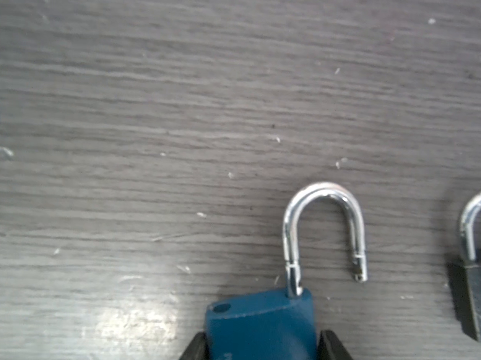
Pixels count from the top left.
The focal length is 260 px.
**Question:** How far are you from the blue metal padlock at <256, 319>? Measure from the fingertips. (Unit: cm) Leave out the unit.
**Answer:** 1.7

